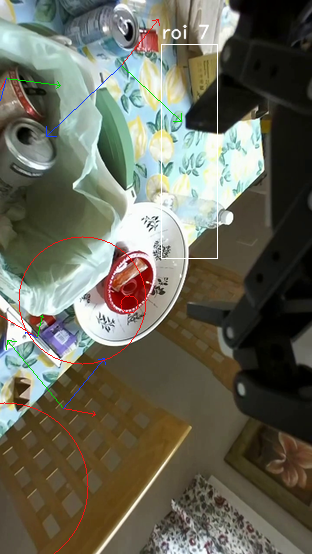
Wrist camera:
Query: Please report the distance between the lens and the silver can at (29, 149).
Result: The silver can at (29, 149) sits about 13.9 inches away.
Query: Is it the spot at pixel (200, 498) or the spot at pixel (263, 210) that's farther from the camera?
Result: It's the spot at pixel (263, 210).
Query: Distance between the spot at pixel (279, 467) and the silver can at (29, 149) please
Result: Just about 49.5 inches.
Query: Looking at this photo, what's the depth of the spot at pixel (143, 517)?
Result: Maybe 43.3 inches.
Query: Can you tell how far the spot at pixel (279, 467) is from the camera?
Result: I'd say 44.1 inches.
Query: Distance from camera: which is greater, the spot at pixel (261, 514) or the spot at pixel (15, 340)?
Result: Probably the spot at pixel (261, 514).
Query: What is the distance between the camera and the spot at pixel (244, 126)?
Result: It's roughly 36.2 inches from the lens.
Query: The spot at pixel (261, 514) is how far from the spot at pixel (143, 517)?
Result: My estimate is 15.8 inches.
